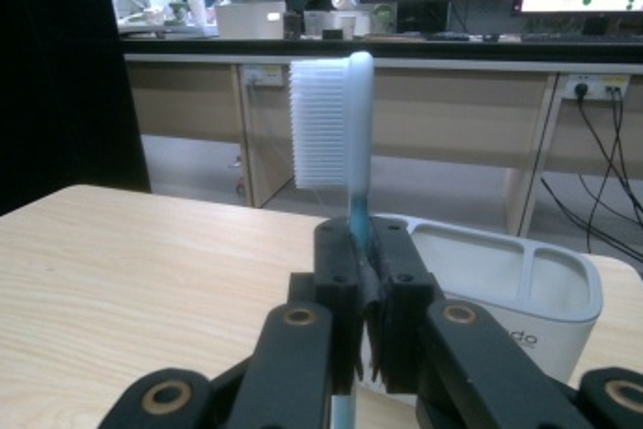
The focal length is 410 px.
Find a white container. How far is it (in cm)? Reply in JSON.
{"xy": [246, 21], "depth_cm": 152.6}
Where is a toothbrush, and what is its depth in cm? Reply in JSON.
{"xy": [330, 81], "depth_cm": 9.0}
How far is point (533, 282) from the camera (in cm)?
25.9
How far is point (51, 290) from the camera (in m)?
0.415
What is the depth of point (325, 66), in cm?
9.1
